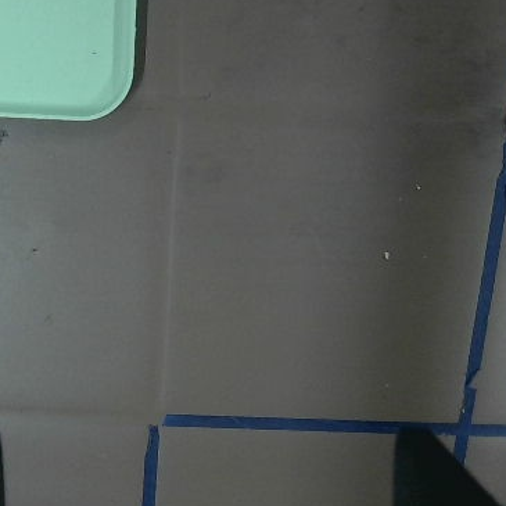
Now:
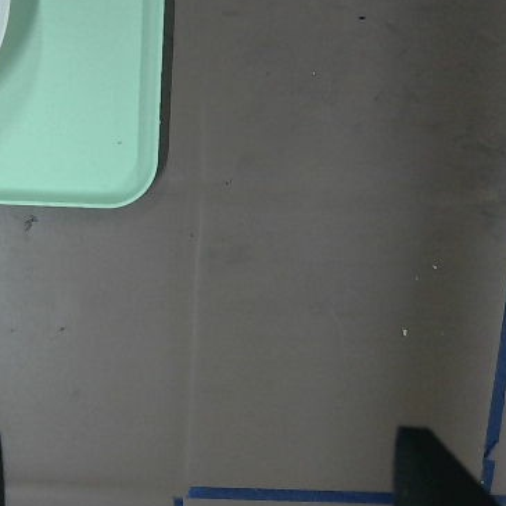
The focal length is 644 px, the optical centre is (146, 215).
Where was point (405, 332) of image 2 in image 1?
[387, 255]
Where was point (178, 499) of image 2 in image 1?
[153, 427]
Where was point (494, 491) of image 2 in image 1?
[474, 421]
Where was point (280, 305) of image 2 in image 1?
[259, 227]
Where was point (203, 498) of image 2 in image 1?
[179, 426]
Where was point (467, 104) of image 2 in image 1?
[455, 16]
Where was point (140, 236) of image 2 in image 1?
[115, 153]
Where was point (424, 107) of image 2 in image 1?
[410, 19]
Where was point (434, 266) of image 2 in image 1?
[418, 187]
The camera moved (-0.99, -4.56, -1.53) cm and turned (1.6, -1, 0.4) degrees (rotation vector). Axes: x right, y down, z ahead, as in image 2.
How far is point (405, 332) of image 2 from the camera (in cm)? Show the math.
Match in image 1: (387, 255)
Lens distortion: small
Without the rotation = (387, 255) rotated by (-1.6, 1, -0.4) degrees = (401, 272)
Disparity in y = 272 − 332 = -60 px
Pixels from centre = 272 − 215 = 57 px
Depth = (focal length × move down − pixels from centre × move ahead) / disparity = (644 × (-4.56) − 57 × (-1.53)) / (-60) = (-2936.64 − (-87.21)) / (-60) = -2849.43 / (-60) = 47.5 cm
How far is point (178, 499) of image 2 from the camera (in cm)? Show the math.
Match in image 1: (153, 427)
Lens distortion: small
Without the rotation = (153, 427) rotated by (-1.6, 1, -0.4) degrees = (166, 447)
Disparity in y = 447 − 499 = -52 px
Pixels from centre = 447 − 215 = 232 px
Depth = (focal length × move down − pixels from centre × move ahead) / disparity = (644 × (-4.56) − 232 × (-1.53)) / (-52) = (-2936.64 − (-354.96)) / (-52) = -2581.68 / (-52) = 49.6 cm
